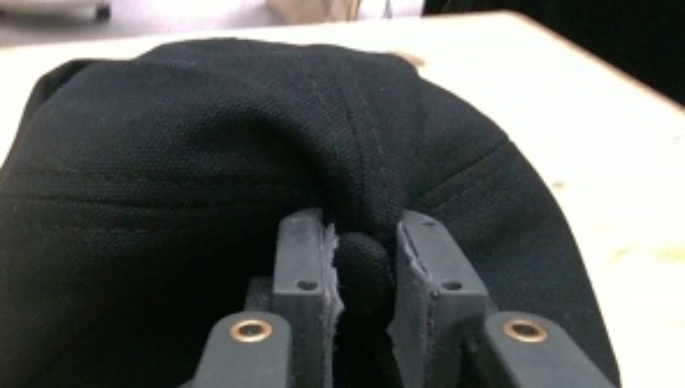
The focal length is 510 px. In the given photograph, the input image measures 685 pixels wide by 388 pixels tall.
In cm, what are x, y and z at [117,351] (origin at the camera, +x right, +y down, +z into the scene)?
(-4.4, 3.1, 9.3)

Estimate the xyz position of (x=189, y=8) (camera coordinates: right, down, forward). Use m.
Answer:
(-0.567, -0.684, 1.857)

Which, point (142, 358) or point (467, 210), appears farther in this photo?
point (467, 210)

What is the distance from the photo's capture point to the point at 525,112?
19.41 inches

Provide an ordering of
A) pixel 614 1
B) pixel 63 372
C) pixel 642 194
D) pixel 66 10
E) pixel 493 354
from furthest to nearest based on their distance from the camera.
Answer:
1. pixel 66 10
2. pixel 614 1
3. pixel 642 194
4. pixel 63 372
5. pixel 493 354

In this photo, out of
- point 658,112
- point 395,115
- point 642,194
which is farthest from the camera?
point 658,112

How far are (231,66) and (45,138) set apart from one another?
0.041 meters

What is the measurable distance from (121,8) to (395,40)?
1.521 m

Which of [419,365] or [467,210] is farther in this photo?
[467,210]

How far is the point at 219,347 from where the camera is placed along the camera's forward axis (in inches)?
2.54

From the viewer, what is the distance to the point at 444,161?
0.400 ft

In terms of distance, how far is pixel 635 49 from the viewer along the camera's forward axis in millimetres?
1240

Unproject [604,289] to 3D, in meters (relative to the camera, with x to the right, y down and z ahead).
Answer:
(0.165, 0.060, 0.326)

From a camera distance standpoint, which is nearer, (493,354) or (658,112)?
(493,354)

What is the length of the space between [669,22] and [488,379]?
1356 mm

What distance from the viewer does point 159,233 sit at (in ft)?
0.296

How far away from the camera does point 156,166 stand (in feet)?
0.292

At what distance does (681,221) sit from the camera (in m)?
0.401

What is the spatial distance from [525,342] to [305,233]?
0.138ft

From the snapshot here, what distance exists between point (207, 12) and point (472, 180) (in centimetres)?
192.5

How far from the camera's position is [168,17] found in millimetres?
1766

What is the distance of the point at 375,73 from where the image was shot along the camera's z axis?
0.124m

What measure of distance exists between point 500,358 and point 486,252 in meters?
0.057
